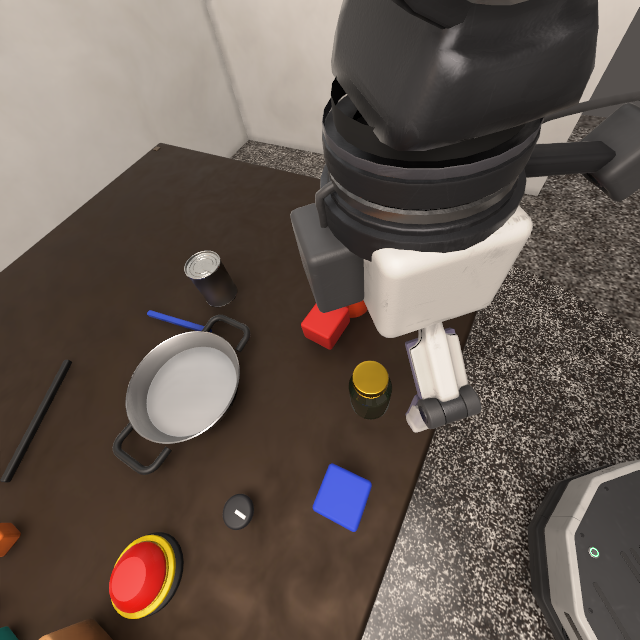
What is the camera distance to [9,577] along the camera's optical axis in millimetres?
374

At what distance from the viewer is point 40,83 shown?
3.928 ft

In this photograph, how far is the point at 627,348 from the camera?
1149mm

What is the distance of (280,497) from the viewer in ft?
1.25

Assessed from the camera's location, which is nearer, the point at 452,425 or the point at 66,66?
the point at 452,425

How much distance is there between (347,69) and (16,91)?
171.5cm

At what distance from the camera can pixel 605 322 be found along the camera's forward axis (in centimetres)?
121.0

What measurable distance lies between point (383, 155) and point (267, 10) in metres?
2.06

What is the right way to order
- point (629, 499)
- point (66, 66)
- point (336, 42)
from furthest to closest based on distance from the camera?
point (66, 66), point (629, 499), point (336, 42)

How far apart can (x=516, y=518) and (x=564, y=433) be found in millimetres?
323

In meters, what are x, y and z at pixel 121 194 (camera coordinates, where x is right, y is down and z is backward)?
(-0.479, -0.303, -0.761)

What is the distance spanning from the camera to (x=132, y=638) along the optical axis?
0.33 m

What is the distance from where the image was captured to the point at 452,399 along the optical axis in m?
0.15

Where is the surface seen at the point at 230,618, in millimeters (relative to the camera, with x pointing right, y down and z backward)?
(-93, 312, -330)

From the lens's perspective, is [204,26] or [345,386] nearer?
[345,386]

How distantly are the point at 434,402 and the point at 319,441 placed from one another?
0.953 feet

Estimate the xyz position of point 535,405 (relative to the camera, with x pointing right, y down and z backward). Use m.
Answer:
(0.744, 0.295, -1.089)

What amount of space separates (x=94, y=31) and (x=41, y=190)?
2.227 ft

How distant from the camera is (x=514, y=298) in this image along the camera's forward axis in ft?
4.31

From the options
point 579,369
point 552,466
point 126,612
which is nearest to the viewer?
point 126,612

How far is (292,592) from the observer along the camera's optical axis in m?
0.33

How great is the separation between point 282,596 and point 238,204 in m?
0.66

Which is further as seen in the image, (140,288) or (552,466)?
(552,466)
